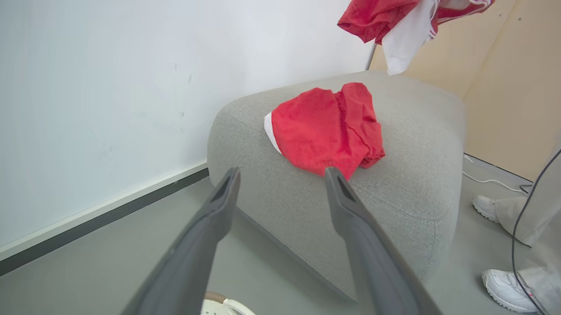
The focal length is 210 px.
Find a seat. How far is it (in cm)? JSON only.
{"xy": [395, 193], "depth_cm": 34.6}
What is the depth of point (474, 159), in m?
1.350
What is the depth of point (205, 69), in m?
0.573
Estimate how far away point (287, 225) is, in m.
0.446
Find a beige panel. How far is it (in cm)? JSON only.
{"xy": [513, 87], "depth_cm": 110.3}
